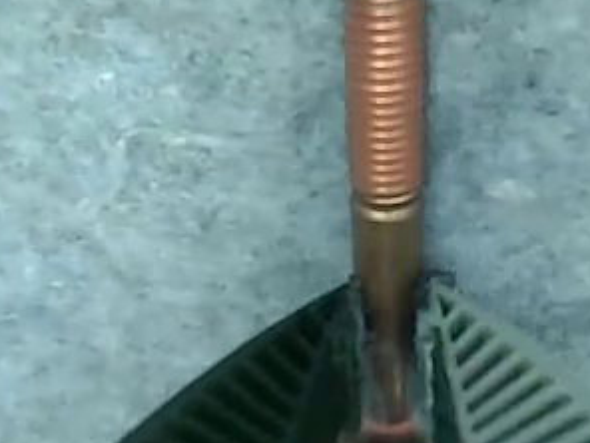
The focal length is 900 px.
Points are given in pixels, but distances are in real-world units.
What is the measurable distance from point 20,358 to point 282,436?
0.216 ft

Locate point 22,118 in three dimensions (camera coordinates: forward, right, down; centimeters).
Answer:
(12.5, -3.6, -1.4)

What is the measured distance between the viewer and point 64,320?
0.478 ft

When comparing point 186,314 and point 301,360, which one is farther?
point 186,314

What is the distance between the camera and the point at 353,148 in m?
0.11

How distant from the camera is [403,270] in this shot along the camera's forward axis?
11.7 centimetres

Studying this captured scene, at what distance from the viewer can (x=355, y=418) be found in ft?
0.41

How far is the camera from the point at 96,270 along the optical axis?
13.8cm

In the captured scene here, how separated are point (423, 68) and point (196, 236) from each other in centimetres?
4.4

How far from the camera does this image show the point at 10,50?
0.392 ft

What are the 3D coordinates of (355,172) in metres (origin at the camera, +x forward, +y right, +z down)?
(0.112, 0.008, -0.006)

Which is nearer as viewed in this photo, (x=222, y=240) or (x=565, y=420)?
(x=565, y=420)

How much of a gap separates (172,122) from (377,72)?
0.106 feet

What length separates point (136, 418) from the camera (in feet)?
0.51

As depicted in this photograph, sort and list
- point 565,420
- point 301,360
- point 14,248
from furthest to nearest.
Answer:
1. point 14,248
2. point 301,360
3. point 565,420

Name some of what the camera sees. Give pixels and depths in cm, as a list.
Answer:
- bolt (383, 130): 10.5 cm

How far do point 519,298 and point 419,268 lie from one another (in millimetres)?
17

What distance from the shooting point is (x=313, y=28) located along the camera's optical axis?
0.357 feet
